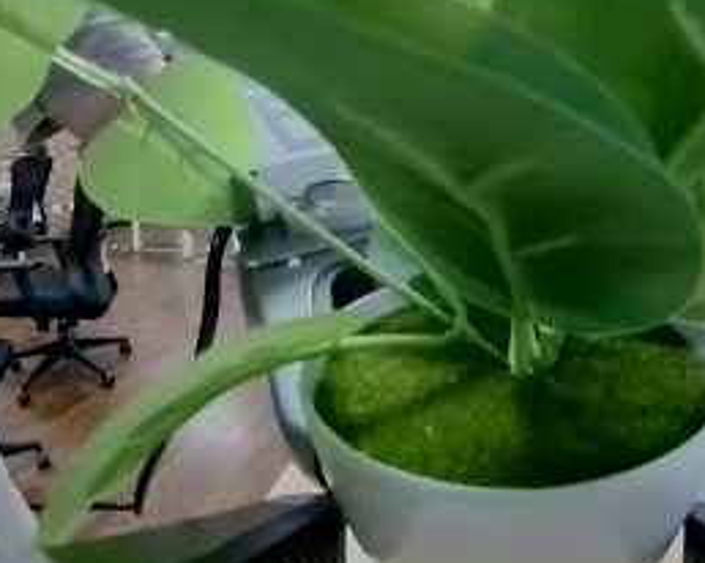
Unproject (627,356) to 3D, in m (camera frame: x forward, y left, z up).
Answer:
(0.071, -0.055, -0.016)

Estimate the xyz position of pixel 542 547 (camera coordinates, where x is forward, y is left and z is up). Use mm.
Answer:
(52, -27, -42)

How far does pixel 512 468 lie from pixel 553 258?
37 mm

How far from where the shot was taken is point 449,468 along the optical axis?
6.7cm

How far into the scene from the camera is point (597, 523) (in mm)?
49

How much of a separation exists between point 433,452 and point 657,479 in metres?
0.039

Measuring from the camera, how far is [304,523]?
7.6 cm

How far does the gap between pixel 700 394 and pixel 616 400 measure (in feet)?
0.060

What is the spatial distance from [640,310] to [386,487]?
0.052 m

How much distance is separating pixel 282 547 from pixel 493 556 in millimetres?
38

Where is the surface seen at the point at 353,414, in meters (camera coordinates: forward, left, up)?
(0.081, 0.001, -0.026)

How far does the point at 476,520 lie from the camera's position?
2.12 inches

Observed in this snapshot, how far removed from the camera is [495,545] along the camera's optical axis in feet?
0.179

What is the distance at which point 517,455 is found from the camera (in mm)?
64

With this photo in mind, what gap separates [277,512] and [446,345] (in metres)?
0.049

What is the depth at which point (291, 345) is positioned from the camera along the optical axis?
88 millimetres

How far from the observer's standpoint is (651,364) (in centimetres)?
6.7

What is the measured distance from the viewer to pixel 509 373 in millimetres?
77
